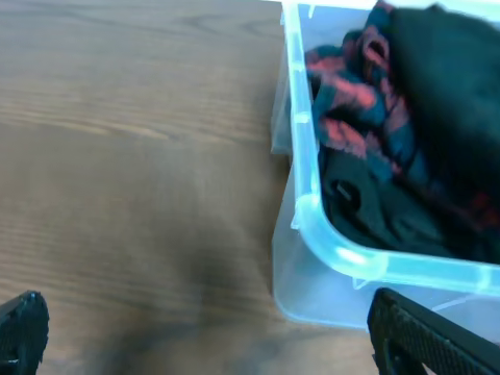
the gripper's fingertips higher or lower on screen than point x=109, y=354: higher
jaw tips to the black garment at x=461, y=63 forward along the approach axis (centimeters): 14.1
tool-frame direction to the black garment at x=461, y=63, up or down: up
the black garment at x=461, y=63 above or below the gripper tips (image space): above
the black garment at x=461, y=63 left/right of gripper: right
